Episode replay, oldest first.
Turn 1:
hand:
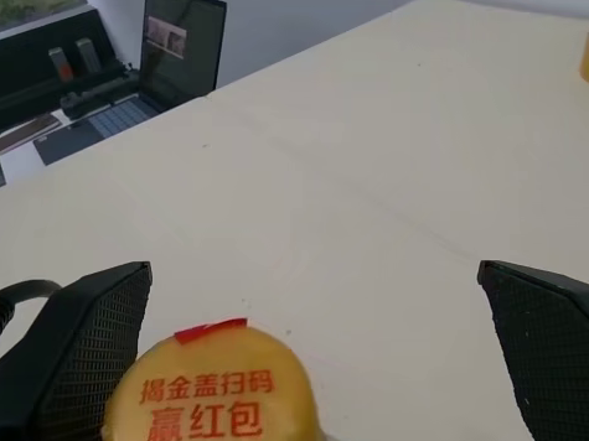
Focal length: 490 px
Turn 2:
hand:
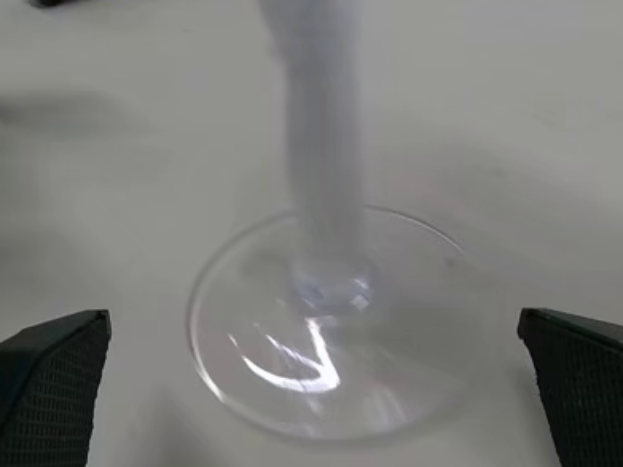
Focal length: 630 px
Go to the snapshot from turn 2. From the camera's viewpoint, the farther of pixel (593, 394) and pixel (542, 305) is pixel (542, 305).
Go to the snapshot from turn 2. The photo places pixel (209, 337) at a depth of 13.6 cm.
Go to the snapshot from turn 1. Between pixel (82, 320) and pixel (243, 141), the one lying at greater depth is pixel (243, 141).
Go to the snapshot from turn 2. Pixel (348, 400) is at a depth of 12.2 cm.
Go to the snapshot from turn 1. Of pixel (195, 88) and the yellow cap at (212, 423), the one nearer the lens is the yellow cap at (212, 423).
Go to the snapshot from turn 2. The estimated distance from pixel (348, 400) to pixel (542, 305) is 4.6 cm.
